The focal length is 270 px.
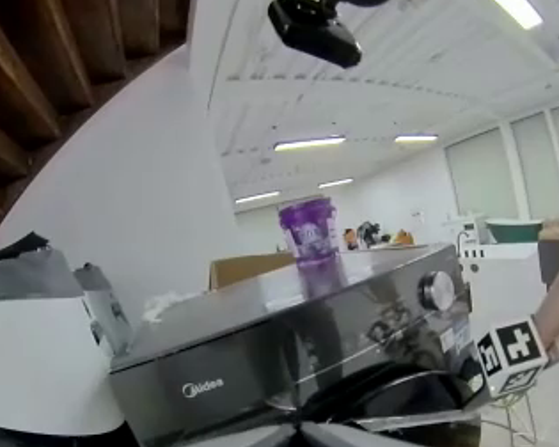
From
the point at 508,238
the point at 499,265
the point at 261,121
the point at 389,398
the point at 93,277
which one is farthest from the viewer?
the point at 508,238

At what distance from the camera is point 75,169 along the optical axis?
1.415 m

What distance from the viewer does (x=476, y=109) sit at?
410.5 cm

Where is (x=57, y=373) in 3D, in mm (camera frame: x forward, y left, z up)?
(336, 391, -233)

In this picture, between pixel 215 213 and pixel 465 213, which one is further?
pixel 465 213

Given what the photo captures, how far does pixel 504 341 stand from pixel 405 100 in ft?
13.591

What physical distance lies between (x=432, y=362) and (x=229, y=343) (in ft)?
1.112

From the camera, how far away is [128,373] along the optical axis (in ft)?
0.771

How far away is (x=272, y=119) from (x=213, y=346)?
140.94 inches

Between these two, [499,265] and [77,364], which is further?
[499,265]

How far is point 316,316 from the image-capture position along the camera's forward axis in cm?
30.7

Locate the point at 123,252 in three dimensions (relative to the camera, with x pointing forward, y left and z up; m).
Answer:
(1.473, 0.927, -0.138)

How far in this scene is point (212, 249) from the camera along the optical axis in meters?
1.732

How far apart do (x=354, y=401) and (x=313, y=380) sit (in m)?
0.060

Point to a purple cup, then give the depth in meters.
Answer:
(306, 229), 0.728 meters

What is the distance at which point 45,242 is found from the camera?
1.818 ft

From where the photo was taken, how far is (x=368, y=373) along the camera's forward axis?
30.8 cm

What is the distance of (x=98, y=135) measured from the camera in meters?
1.494
